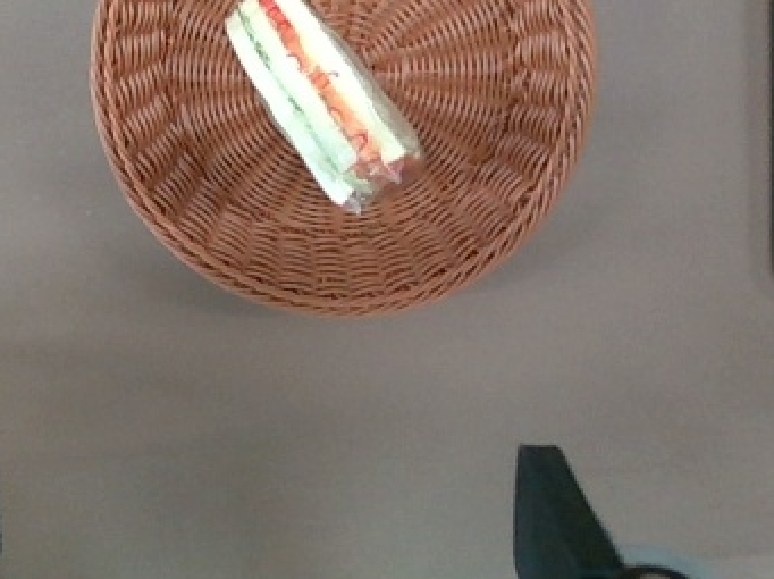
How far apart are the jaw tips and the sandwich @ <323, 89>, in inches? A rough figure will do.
13
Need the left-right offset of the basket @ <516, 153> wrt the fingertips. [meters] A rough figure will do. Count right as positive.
0.13
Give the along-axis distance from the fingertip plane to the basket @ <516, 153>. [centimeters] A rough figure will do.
39
